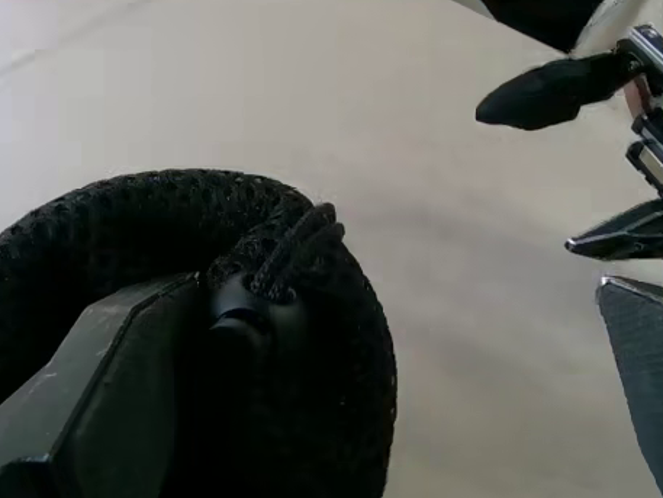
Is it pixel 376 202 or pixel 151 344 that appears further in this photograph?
pixel 376 202

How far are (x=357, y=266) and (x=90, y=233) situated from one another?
0.155ft

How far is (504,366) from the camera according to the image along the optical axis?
0.741 ft

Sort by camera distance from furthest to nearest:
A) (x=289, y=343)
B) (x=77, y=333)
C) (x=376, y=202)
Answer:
(x=376, y=202)
(x=289, y=343)
(x=77, y=333)

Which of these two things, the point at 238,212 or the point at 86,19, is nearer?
the point at 238,212

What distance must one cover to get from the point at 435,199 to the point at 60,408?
0.861 feet

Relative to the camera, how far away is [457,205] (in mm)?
309

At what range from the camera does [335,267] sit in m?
0.100

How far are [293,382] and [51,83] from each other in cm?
23.5

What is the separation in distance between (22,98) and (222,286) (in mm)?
209

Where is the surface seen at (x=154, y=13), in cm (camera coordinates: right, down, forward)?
(-10.9, -14.6, 35.5)

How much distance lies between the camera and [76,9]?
1.076ft

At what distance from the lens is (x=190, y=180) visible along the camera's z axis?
0.106m

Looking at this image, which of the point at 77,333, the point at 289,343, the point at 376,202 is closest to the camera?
the point at 77,333

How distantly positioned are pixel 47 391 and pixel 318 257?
4.9cm

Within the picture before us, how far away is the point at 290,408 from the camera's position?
97mm

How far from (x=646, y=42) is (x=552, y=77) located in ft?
0.134

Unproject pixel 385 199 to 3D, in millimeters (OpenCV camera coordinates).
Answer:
(27, -25, 289)

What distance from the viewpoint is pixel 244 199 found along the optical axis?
0.349ft

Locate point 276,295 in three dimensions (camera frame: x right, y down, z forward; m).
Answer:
(-0.009, 0.008, 0.098)

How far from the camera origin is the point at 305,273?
0.099 metres

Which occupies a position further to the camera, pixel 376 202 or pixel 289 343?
pixel 376 202

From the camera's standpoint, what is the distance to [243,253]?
0.101m
